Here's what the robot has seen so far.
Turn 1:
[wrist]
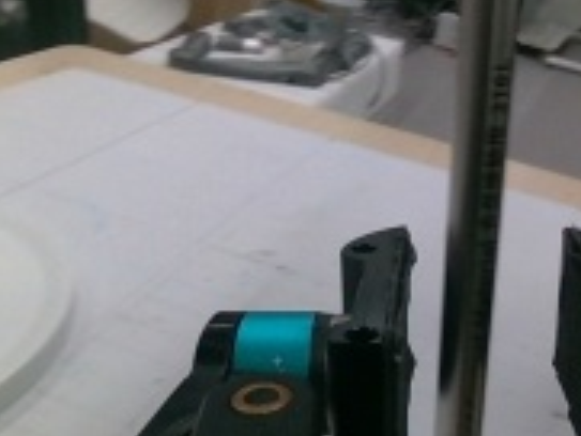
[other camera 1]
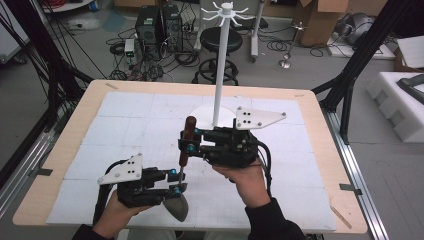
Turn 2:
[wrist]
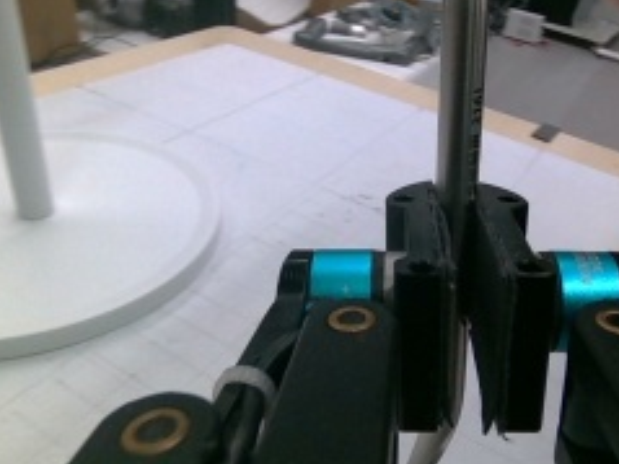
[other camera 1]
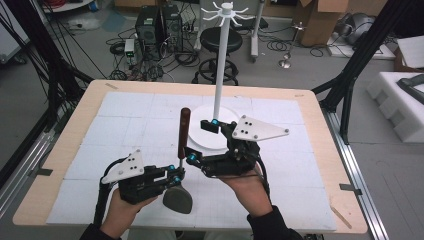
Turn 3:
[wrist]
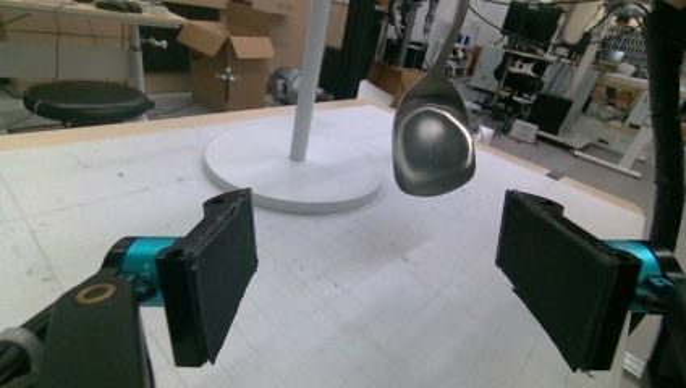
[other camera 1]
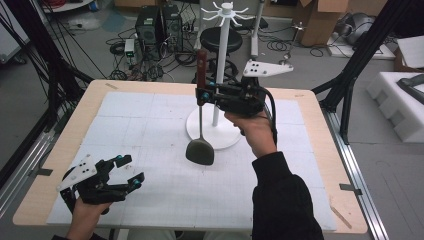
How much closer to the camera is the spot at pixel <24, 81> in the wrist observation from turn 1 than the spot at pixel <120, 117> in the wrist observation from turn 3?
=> 43.2 cm
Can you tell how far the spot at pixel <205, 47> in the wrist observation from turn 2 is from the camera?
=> around 64.8 cm
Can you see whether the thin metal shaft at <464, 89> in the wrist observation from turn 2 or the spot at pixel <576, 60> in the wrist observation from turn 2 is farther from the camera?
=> the spot at pixel <576, 60> in the wrist observation from turn 2
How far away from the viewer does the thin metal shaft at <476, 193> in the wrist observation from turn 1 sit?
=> around 7.3 cm
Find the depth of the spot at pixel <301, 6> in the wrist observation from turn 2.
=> around 242.3 cm
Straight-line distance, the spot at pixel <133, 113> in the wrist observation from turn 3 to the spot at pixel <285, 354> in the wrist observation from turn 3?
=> around 113.4 cm
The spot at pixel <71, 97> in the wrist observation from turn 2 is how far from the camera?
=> around 51.2 cm
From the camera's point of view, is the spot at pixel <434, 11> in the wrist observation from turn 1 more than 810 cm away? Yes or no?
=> no
